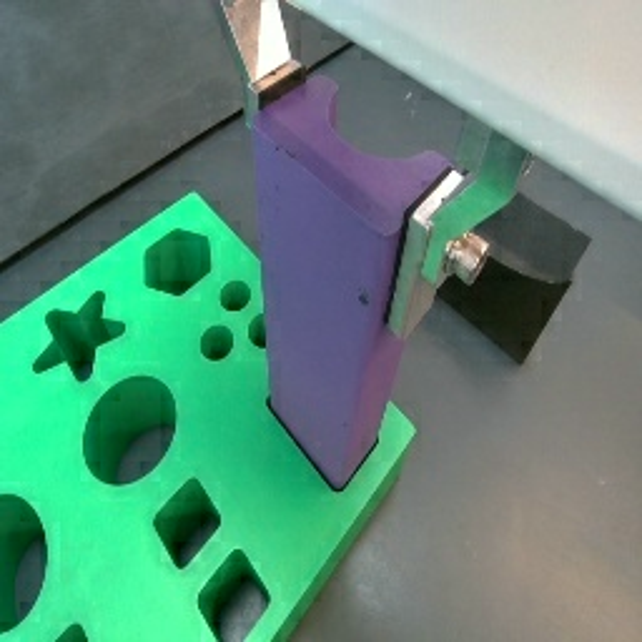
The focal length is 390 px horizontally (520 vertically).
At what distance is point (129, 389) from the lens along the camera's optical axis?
24.4cm

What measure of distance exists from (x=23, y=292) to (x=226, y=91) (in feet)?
0.87

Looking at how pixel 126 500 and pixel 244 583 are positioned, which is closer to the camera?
pixel 126 500

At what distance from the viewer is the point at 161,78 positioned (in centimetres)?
40.8

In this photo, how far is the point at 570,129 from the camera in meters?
0.06

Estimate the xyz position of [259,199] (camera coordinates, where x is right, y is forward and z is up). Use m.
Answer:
(-0.019, 0.141, 0.034)

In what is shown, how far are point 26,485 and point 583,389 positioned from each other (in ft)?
1.23

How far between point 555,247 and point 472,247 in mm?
293

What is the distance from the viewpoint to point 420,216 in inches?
4.16

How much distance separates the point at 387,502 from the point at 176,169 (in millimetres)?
326

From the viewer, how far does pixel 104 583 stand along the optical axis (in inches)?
7.34

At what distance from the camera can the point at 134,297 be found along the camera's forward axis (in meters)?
0.27

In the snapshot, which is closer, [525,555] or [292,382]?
[292,382]

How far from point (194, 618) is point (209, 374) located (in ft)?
0.33

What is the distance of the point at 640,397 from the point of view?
0.30 meters

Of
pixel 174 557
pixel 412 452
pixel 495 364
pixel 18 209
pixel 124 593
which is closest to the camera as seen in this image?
pixel 124 593

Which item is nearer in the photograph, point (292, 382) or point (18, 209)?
point (292, 382)

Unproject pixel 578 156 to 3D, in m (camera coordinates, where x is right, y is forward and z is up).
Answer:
(0.043, 0.063, 0.020)

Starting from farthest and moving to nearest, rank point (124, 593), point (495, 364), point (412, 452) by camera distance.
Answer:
1. point (495, 364)
2. point (412, 452)
3. point (124, 593)

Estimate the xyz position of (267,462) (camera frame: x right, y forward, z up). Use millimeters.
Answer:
(-26, 217, -58)

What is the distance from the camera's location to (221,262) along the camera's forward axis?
0.934 ft

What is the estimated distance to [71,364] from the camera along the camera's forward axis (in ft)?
0.92

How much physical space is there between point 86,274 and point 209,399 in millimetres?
123
